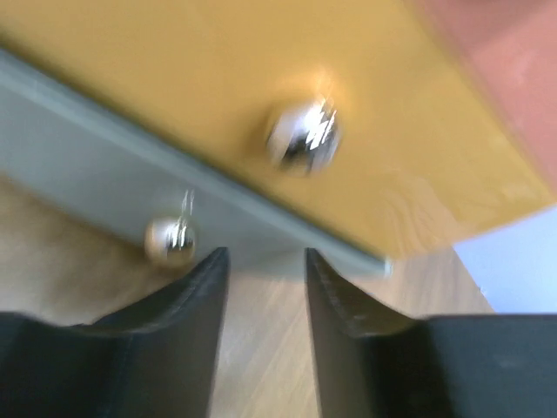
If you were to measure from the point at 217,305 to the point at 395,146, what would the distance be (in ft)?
0.253

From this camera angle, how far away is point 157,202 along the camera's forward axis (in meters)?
0.138

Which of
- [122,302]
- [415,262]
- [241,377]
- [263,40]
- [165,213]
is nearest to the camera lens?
[263,40]

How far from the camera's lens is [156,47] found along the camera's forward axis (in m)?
0.084

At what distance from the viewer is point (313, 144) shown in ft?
0.301

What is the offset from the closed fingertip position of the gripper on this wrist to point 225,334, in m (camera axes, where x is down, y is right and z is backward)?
(0.056, -0.028, -0.061)

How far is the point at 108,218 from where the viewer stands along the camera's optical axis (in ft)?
0.500

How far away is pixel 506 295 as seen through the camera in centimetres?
58.3

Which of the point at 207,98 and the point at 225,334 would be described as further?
the point at 225,334

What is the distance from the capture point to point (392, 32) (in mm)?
74

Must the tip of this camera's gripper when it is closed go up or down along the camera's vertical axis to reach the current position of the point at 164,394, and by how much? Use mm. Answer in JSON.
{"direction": "down", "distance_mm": 17}

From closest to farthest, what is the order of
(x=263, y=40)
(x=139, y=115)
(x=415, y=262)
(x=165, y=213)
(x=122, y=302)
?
(x=263, y=40) → (x=139, y=115) → (x=165, y=213) → (x=122, y=302) → (x=415, y=262)

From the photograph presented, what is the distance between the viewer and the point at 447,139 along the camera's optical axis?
0.099 meters

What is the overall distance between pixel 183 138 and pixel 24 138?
0.183ft

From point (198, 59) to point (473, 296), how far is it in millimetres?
560

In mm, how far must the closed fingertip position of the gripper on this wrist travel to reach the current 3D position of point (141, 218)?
57

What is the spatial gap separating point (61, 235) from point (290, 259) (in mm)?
114

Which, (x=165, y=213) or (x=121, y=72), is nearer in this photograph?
(x=121, y=72)

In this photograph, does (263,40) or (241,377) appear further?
(241,377)

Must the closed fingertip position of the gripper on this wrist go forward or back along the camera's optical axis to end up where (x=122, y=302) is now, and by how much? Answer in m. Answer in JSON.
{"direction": "forward", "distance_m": 0.027}

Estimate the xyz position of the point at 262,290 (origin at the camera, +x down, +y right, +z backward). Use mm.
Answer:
(55, -13, -241)

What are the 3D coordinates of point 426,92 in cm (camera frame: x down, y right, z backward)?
(-3.1, 3.7, -8.6)

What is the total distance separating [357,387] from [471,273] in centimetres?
62.2

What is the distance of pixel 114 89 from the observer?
0.097 meters

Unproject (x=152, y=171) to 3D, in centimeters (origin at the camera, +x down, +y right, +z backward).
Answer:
(-1.5, -4.6, -12.2)

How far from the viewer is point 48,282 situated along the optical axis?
0.514ft

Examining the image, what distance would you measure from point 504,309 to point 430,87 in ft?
2.160
